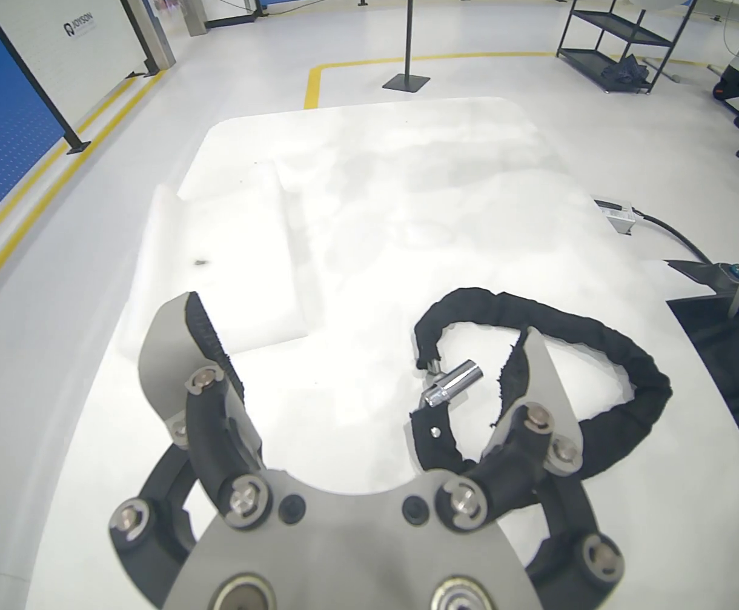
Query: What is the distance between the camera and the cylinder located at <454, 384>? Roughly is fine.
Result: around 0.22 metres
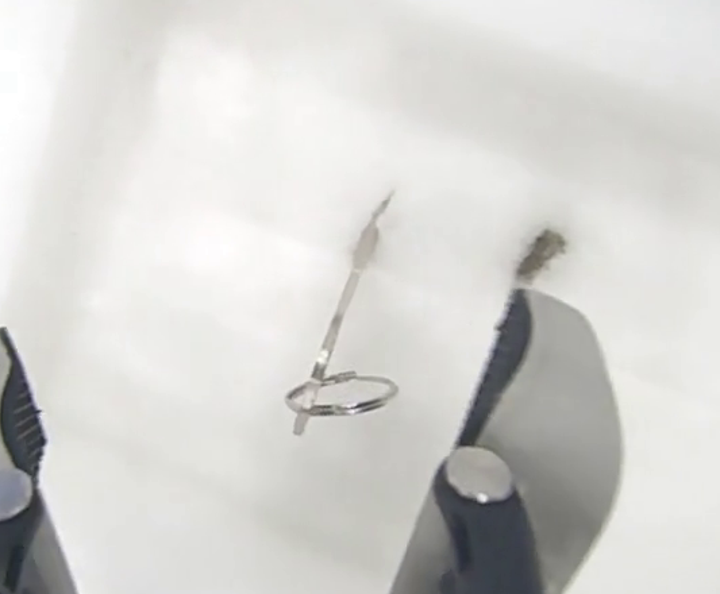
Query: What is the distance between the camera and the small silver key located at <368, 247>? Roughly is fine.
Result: around 0.15 metres
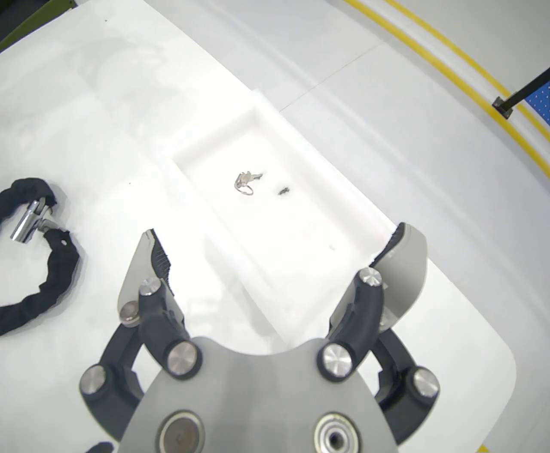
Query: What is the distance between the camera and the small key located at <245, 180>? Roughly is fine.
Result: around 0.27 metres
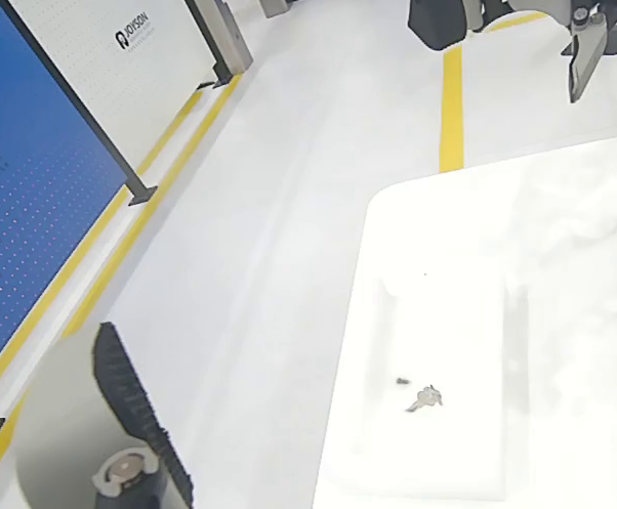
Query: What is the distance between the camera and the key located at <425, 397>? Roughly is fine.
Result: around 0.48 metres
